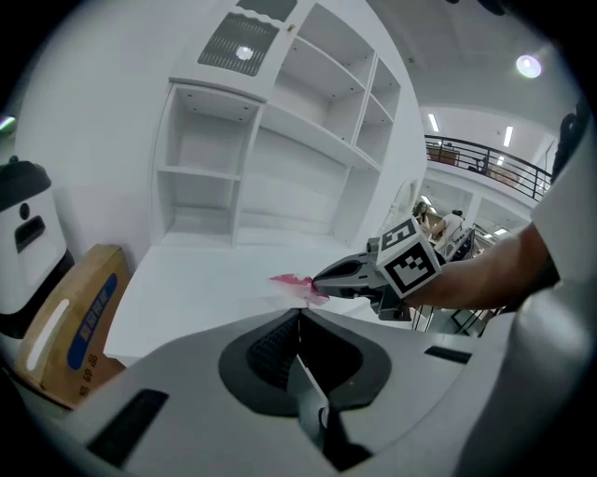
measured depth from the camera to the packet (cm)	26.2
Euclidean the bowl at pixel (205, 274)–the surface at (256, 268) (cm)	Not visible
